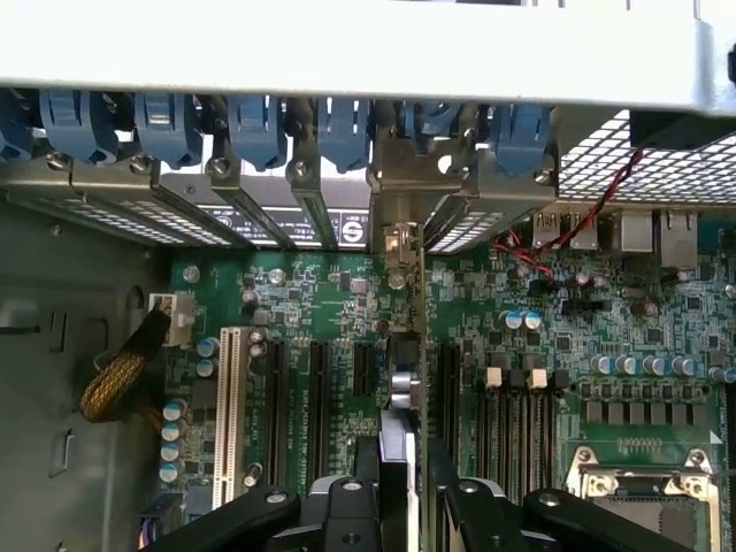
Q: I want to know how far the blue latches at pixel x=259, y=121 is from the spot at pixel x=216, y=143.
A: 19 mm
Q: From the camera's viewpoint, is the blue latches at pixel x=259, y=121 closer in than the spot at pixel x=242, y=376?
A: Yes
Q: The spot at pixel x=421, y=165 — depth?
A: 114 mm
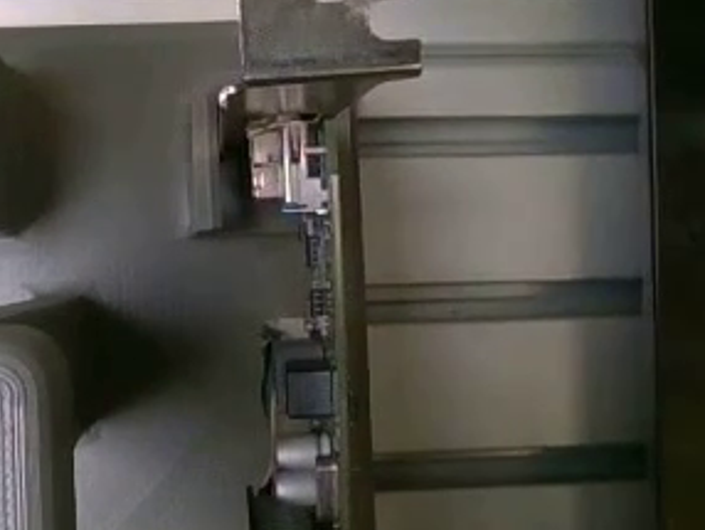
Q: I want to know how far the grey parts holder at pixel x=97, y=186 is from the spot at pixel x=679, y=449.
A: 142 mm
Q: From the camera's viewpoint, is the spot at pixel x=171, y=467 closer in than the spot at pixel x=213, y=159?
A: No
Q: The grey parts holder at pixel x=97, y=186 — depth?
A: 217 mm
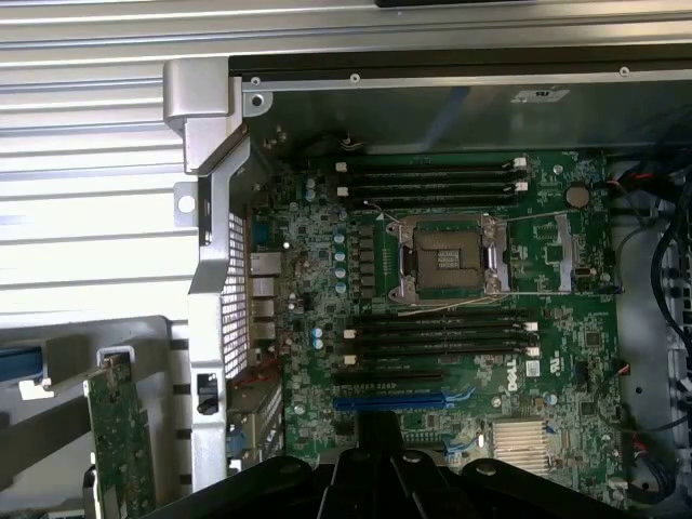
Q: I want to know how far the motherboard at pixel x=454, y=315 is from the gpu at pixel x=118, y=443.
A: 276 mm
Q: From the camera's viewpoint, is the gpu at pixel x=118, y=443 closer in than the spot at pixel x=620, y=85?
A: No
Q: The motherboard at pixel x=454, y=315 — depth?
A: 353 mm
